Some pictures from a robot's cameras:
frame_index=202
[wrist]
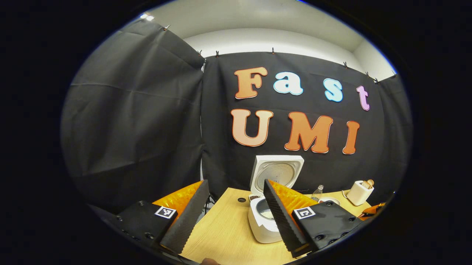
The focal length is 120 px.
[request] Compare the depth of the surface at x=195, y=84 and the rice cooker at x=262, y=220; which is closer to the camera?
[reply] The rice cooker at x=262, y=220.
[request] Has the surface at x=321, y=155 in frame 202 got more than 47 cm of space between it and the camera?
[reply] Yes.
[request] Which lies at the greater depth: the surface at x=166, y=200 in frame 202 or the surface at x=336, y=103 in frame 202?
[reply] The surface at x=336, y=103 in frame 202.
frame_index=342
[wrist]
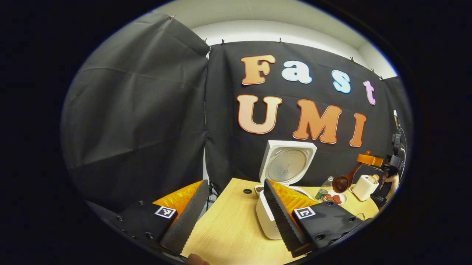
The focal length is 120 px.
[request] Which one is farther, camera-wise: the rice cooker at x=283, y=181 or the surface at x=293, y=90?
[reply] The surface at x=293, y=90.
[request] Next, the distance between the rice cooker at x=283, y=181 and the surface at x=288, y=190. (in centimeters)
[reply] Approx. 38.0 cm.
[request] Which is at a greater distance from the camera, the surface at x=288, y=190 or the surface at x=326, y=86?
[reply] The surface at x=326, y=86.
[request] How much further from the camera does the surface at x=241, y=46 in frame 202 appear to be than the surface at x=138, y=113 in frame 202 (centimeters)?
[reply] Approx. 40.2 cm.
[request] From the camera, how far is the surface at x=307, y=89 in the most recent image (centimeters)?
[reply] Approx. 62.7 cm.
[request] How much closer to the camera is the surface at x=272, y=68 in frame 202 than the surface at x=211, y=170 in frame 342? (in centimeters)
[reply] 26.2 cm.
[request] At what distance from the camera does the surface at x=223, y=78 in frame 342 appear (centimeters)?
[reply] Approx. 79.9 cm.
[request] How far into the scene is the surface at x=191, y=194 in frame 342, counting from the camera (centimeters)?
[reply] Approx. 10.3 cm.
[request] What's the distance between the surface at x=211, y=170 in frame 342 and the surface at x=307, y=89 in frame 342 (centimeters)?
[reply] Approx. 105.9 cm.
